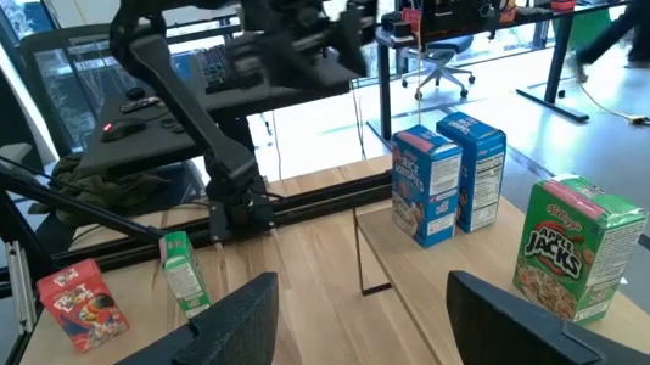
Q1. If the green cereal box at pixel [586, 224] were dragged vertically to the bottom of the photo, would the bottom-left quarter contain it? Answer in JSON.
A1. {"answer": "no"}

Q2. For the slowest grab of the green cereal box at pixel [586, 224], should the gripper parked at the right or left edge of the picture be used? Answer in JSON.
A2. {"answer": "left"}

